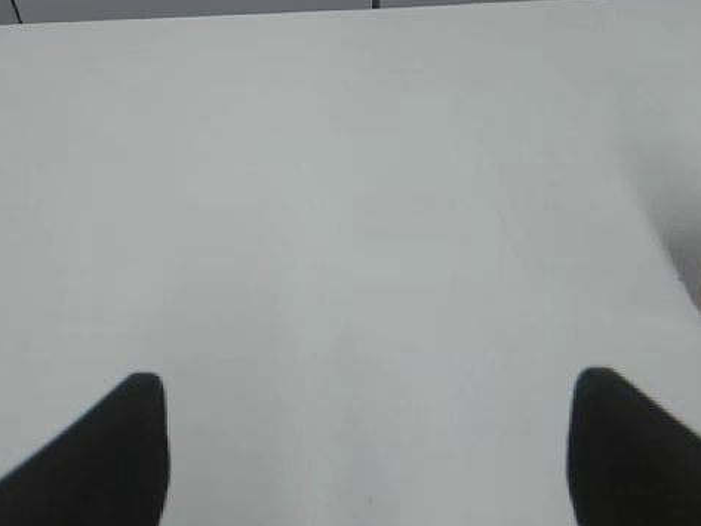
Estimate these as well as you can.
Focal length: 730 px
**How far apart are pixel column 58, row 454 and pixel column 77, row 265 in real space, point to point (m)? Tell me briefly.**
Looks like 0.426 m.

**For this image, determine the depth of pixel column 58, row 454. (in m) Tell me briefly.**
0.094 m from the camera.

**Which is nearer to us in this shot, pixel column 91, row 433 or pixel column 615, row 6? Tell me briefly.**
Pixel column 91, row 433, I think.

**distance from camera to pixel column 510, row 292 (m)? Tell me briefly.**
Close to 0.473 m.

**If I drew a straight line from pixel column 117, row 283 to pixel column 510, row 292, how long would it be (m)? Tell me briefly.**
Roughly 0.256 m.

**Find the depth of pixel column 264, row 148. (in m) Answer in a sentence.**
It's about 0.573 m away.

**how far apart pixel column 91, row 433 and pixel column 615, row 6
(in m) Answer in a sentence.**
The distance is about 0.736 m.

**What is the distance between the camera and pixel column 77, row 265 (m)? Answer in a sentence.**
Its depth is about 0.493 m.

